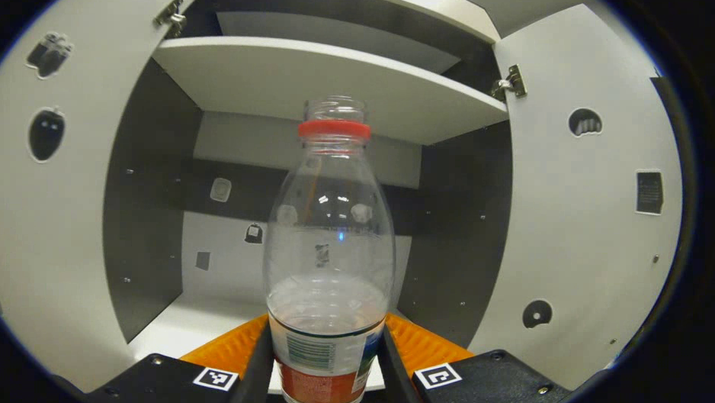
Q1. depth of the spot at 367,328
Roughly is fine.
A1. 0.09 meters

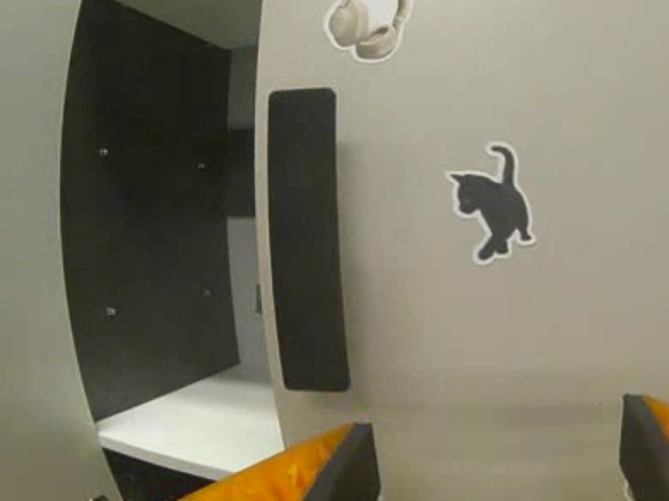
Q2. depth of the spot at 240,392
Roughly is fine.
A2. 0.57 meters

